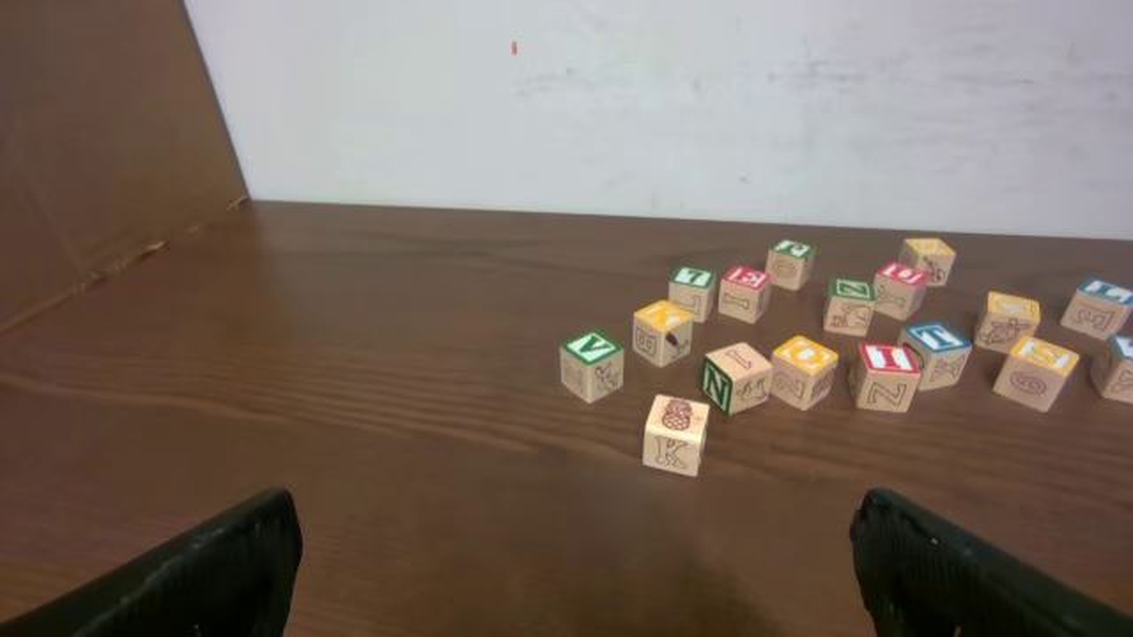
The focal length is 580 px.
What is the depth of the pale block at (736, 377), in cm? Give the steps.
Real size ~ 4.3 cm
Opposite edges: (704, 389), (771, 366)
Size in the image = sqrt((771 - 704)**2 + (389 - 366)**2) = 71 px
Depth = focal length * real size / size in the image = 580 * 4.3 / 71 = 35.1 cm
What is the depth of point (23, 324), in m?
0.47
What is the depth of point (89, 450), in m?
0.34
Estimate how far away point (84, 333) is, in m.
0.45
